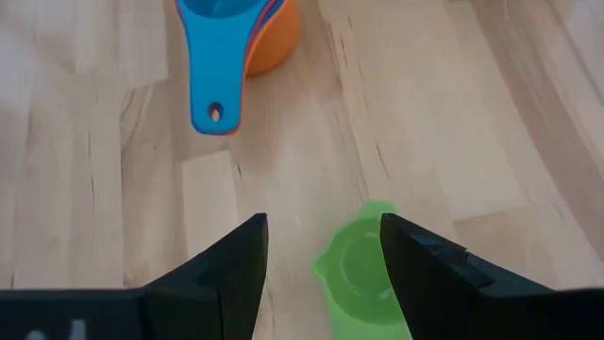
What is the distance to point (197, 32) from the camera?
0.18 metres

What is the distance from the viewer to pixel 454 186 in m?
0.20

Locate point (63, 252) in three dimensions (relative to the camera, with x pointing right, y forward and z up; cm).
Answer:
(-17.5, 22.5, -5.9)

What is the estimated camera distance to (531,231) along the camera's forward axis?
0.18 meters

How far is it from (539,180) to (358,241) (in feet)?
0.40

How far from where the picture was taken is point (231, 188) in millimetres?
219

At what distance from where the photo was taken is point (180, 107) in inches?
9.66

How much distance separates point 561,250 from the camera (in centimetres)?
17.7

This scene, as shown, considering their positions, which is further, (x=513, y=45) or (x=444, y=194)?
(x=513, y=45)

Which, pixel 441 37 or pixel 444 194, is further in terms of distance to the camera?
pixel 441 37

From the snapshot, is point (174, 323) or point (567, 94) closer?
point (174, 323)

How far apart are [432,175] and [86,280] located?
0.826ft

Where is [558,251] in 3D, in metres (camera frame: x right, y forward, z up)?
(0.152, 0.177, -0.046)

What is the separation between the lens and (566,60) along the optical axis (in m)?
0.21

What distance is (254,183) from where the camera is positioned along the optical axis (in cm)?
21.7

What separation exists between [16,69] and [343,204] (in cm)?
33.0

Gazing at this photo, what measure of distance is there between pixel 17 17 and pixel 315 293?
1.289ft

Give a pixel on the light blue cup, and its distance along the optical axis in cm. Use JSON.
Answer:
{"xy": [215, 57], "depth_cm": 18.1}
